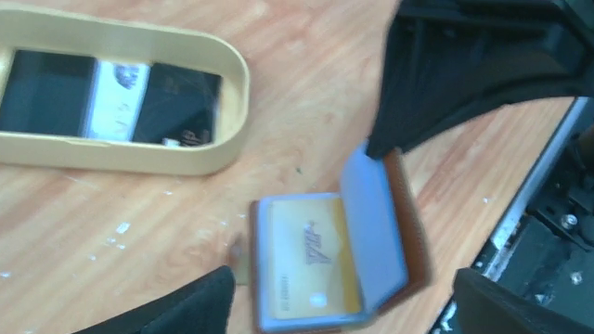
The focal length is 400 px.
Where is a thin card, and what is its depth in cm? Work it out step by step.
Location: (313, 284)
Endpoints: (308, 199), (315, 317)
Size in pixels = √((315 - 308)² + (317 - 199)²) = 118 px
True size ≈ 8.1 cm
Depth = focal length · true size / size in pixels = 400 · 8.1 / 118 = 27.5 cm
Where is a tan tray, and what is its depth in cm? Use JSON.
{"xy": [6, 27], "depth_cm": 27.4}
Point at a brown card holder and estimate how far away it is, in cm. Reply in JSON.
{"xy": [406, 208], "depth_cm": 21.9}
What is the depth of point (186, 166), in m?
0.274
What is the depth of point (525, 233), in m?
0.353
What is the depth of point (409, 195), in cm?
22.2
